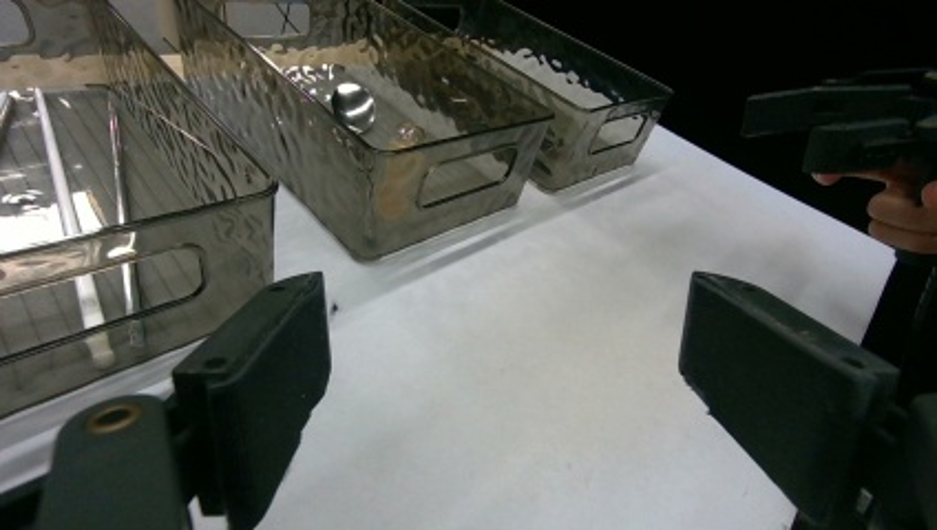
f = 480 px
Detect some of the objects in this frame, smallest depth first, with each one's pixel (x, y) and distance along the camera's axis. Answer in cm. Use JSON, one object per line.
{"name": "clear gray plastic bin", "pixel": [133, 226], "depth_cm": 16.3}
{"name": "clear gray plastic bin", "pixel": [451, 142], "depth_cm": 26.4}
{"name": "clear gray plastic bin", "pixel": [606, 111], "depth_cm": 37.2}
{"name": "metal spoon", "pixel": [352, 102], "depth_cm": 38.7}

